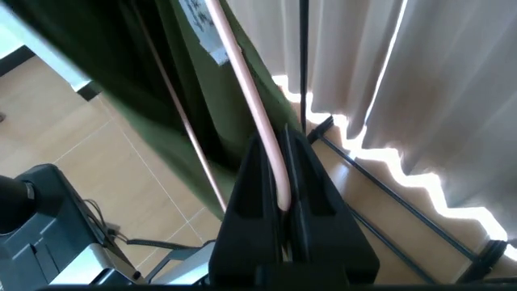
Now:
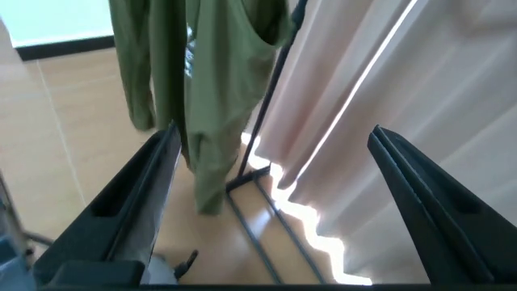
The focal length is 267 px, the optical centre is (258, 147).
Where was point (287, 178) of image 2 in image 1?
[354, 125]
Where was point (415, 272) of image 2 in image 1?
out of view
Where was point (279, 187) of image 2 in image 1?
[348, 137]
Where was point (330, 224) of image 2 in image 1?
[418, 159]
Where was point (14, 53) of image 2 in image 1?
[79, 96]
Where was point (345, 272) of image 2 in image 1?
[449, 205]
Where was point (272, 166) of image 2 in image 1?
[334, 117]
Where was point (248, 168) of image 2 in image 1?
[309, 126]
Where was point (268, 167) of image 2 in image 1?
[330, 119]
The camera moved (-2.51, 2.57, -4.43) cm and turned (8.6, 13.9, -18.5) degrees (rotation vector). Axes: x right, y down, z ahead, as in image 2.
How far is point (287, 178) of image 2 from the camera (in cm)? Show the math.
Match in image 1: (354, 125)
Lens distortion: small
Without the rotation = (354, 125) rotated by (-8.6, -13.9, 18.5) degrees = (282, 185)
Disparity in y = 185 − 178 = 7 px, too small to triangulate
Estimated depth ≈ 123.3 cm
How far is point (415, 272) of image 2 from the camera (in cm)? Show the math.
Match in image 1: out of view, so can't triangulate
Estimated depth ≈ 84.5 cm
